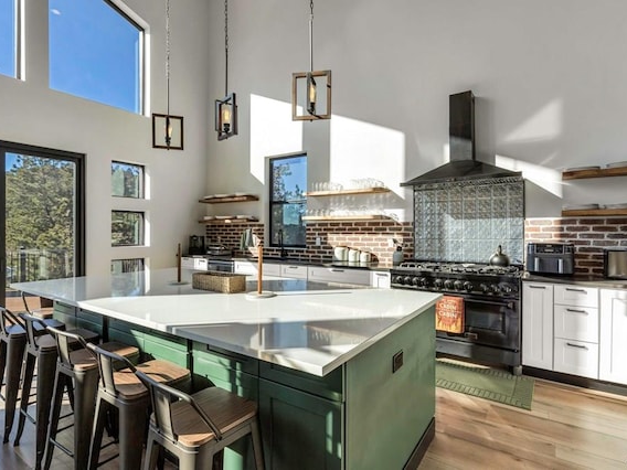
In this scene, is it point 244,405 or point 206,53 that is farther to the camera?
point 206,53

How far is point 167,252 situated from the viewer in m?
5.95

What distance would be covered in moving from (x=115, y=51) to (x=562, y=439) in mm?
6663

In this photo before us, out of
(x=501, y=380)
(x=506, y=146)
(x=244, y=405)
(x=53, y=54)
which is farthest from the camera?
(x=53, y=54)

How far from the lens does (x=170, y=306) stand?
2.02m

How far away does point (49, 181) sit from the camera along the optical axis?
4.63 meters

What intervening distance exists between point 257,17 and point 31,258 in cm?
472

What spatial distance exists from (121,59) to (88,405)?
207 inches

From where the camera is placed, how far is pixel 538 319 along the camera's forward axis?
10.3 feet

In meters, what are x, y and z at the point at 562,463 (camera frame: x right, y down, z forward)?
(1.39, 1.28, 2.01)

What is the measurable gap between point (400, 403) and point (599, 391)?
224 centimetres

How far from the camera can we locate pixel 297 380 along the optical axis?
1.46m

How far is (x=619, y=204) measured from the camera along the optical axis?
10.3ft

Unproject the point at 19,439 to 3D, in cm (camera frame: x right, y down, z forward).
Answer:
(-181, 126, 230)

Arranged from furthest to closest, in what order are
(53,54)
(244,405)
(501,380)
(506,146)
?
(53,54) → (506,146) → (501,380) → (244,405)

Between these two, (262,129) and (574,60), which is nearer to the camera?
(574,60)

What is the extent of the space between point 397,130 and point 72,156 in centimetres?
417

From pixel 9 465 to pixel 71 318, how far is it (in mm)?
901

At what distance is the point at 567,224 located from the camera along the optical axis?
3.52 meters

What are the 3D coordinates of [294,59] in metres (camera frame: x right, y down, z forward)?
(-0.28, -2.62, 5.45)

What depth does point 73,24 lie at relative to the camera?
15.8ft

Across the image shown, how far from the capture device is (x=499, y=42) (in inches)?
153

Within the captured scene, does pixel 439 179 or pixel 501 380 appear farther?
pixel 439 179
